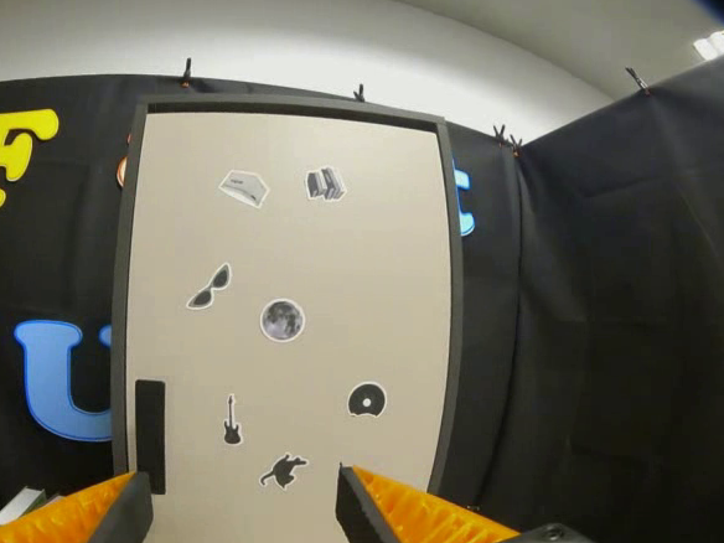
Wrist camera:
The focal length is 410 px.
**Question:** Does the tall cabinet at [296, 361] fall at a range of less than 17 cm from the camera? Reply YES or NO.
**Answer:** NO.

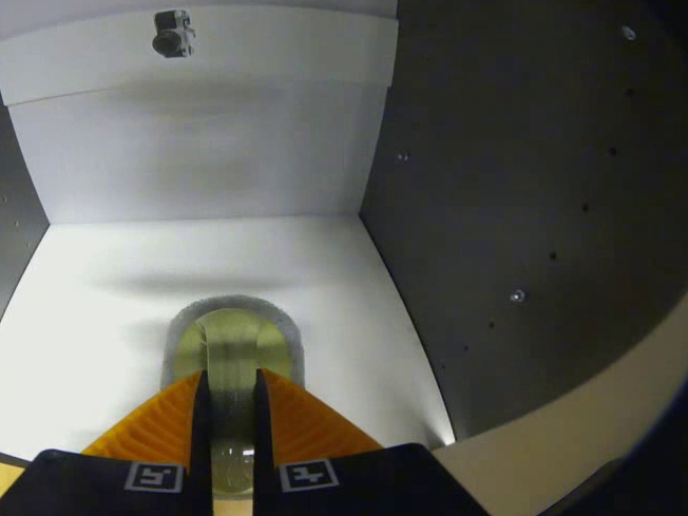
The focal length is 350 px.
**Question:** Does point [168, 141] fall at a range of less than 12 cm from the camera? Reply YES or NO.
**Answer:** NO.

